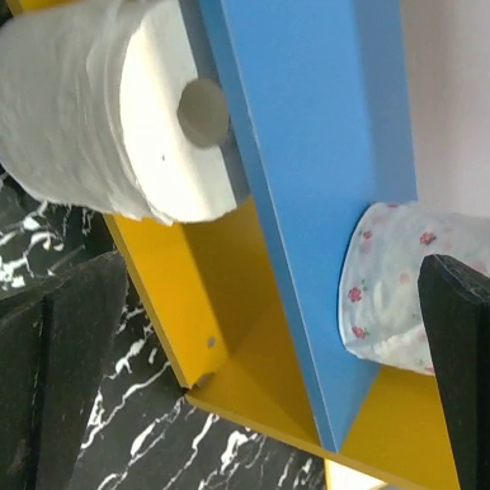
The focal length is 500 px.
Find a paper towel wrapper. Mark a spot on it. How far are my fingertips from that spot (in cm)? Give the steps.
Where the fingertips would meet: pixel (272, 261), depth ≈ 14.9 cm
Paper towel wrapper: pixel (85, 80), depth ≈ 20.5 cm
Forward = object depth − fingertip depth = 20.5 − 14.9 = 5.6 cm
Right of the fingertips ≈ -8.0 cm
Down from the fingertips ≈ -6.8 cm
Total distance = √(forward² + right² + down²) = √(5.6² + (-8.0)² + (-6.8)²) = 11.9 cm
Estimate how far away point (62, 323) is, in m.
0.106
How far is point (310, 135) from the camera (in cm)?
26.9
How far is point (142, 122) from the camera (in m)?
0.209
